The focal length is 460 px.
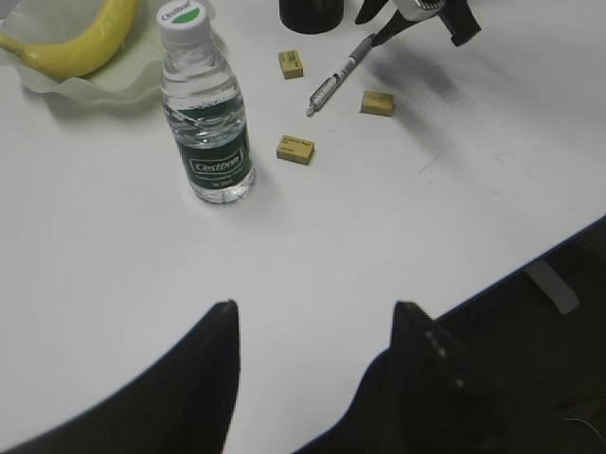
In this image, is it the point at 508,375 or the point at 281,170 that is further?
the point at 508,375

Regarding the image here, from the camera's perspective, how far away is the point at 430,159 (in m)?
0.44

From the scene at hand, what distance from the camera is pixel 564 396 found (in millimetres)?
996

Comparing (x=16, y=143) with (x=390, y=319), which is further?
(x=16, y=143)

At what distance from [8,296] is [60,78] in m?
0.23

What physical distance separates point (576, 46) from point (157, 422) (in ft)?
1.98

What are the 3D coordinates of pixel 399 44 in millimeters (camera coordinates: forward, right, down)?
(536, 110, -189)

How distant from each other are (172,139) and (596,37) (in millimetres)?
488

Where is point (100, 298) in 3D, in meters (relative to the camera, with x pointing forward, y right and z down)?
(0.365, -0.158, 0.069)

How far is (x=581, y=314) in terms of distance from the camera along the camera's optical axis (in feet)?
3.59

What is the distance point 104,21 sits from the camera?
49.9 centimetres

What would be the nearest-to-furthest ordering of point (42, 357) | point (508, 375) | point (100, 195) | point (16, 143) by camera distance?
point (42, 357), point (100, 195), point (16, 143), point (508, 375)

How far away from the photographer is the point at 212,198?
1.329ft

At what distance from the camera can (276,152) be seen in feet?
1.47

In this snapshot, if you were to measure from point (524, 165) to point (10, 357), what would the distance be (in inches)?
17.84

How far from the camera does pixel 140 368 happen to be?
13.20 inches

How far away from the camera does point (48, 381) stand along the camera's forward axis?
0.33m

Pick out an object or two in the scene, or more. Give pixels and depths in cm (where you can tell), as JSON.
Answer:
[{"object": "banana", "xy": [80, 43], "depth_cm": 48.7}, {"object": "plate", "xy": [133, 79]}, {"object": "upright water bottle", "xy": [205, 117]}]
